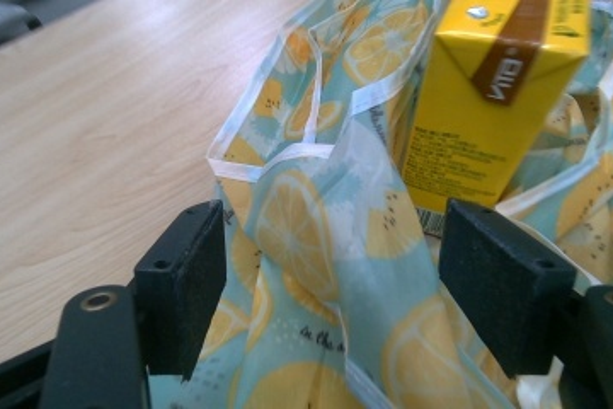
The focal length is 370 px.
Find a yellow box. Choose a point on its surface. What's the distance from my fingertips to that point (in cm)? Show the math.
Where the fingertips would meet: pixel (326, 229), depth: about 11.4 cm
Yellow box: pixel (508, 51), depth: about 10.6 cm
Ahead = object depth - fingertip depth = 10.6 - 11.4 = -0.8 cm
Right of the fingertips: about 5.2 cm
Down from the fingertips: about -5.2 cm
Total distance = sqrt(ahead^2 + right^2 + down^2) = sqrt((-0.8)^2 + 5.2^2 + (-5.2)^2) = 7.4 cm
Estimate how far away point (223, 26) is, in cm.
32.1
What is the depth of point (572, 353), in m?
0.063
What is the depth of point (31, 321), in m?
0.185
